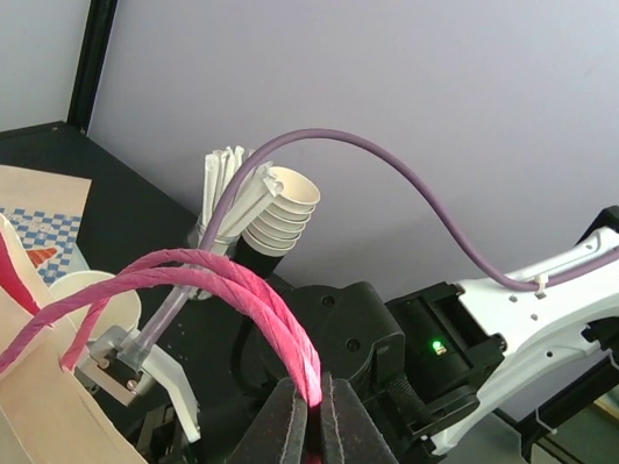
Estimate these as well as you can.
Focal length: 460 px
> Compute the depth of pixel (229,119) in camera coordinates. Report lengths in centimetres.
approximately 79.3 centimetres
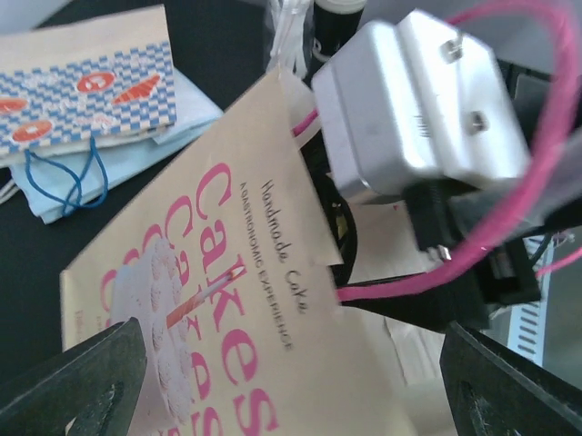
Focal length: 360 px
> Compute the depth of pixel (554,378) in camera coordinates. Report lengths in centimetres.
approximately 6.4 centimetres
